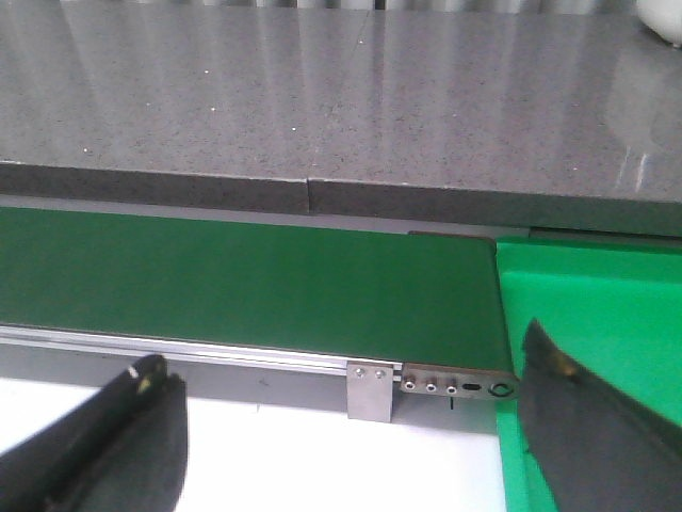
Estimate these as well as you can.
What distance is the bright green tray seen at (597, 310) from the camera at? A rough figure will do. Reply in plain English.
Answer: The estimated depth of the bright green tray seen at (597, 310) from the camera is 0.50 meters.
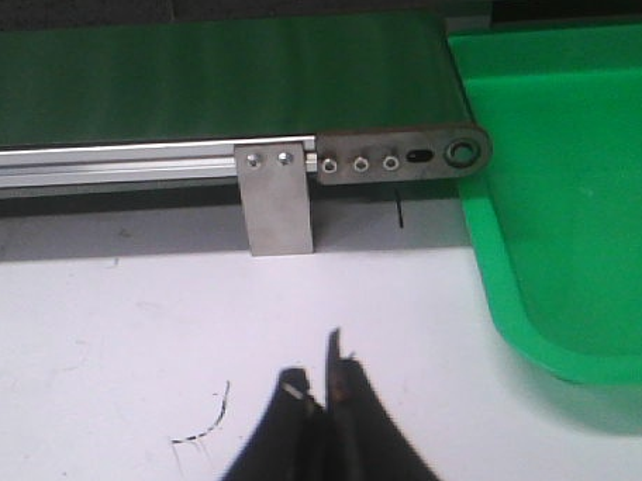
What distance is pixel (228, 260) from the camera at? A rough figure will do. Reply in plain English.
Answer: The estimated depth of pixel (228, 260) from the camera is 0.37 meters.
